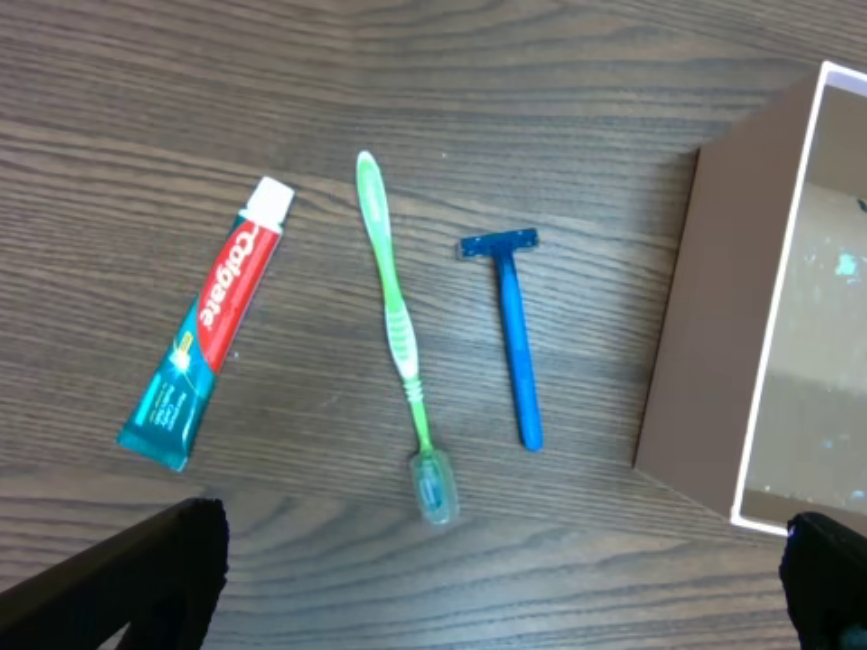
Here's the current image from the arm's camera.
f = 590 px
- hand lateral shift for the green toothbrush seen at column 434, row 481: 1.2 in left.
- fingertips to the green toothbrush along approach axis: 5.9 in.
